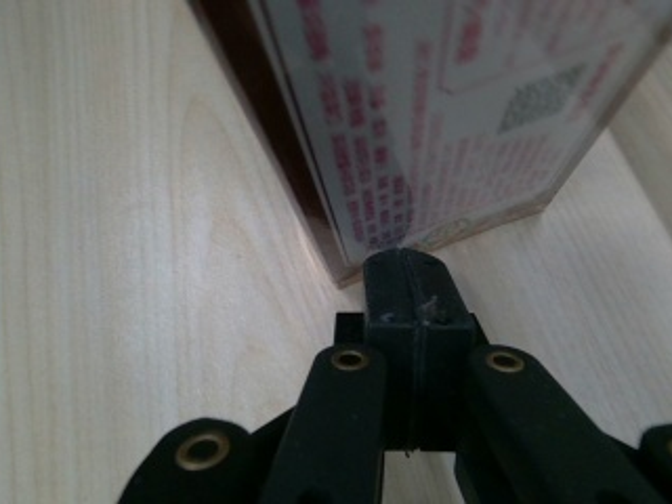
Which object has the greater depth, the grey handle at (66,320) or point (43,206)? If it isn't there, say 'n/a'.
n/a
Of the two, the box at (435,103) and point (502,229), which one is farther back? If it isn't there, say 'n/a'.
point (502,229)
